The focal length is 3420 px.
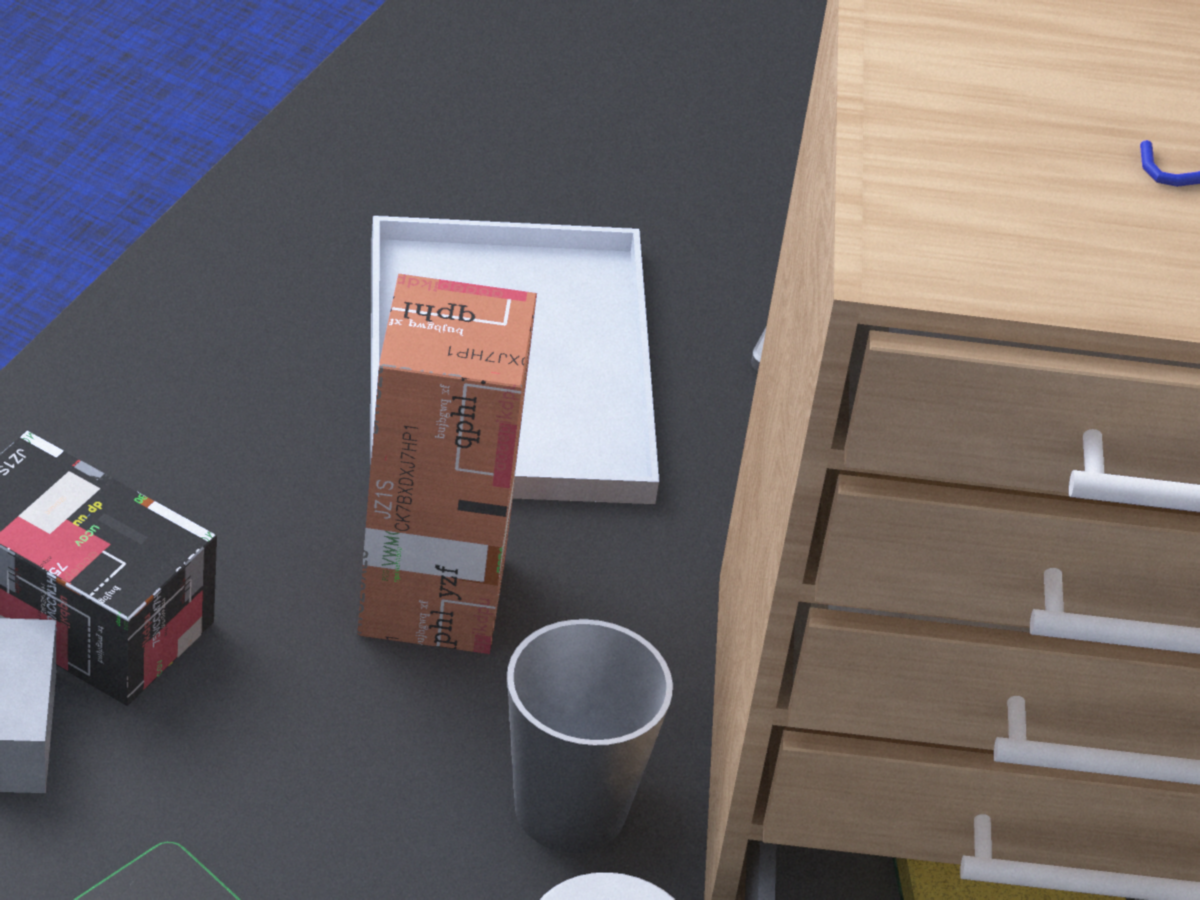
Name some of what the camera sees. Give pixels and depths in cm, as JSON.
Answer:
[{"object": "box", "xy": [100, 568], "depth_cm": 176.2}]

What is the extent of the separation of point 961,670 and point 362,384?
54.4 cm

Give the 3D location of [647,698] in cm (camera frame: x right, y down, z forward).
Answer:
(2.4, 12.6, 173.0)

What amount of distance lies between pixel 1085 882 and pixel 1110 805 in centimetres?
3.9

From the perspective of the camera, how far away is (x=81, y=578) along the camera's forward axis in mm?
1756

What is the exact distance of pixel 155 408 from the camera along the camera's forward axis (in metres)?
1.95

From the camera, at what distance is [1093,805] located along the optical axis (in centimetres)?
160.6

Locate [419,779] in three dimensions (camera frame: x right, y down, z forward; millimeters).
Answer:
(-94, 171, 1773)

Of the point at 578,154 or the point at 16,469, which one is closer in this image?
the point at 16,469

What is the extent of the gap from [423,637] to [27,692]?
221 mm

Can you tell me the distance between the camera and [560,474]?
1917 millimetres

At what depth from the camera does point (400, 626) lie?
1.83 m

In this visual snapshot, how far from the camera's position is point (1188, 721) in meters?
1.56

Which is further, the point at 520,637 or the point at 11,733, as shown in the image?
the point at 520,637

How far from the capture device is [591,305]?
2.04 meters

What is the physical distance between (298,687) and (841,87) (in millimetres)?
492

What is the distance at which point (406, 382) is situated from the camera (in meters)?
1.71

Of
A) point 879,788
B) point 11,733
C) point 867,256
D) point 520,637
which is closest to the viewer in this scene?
point 867,256
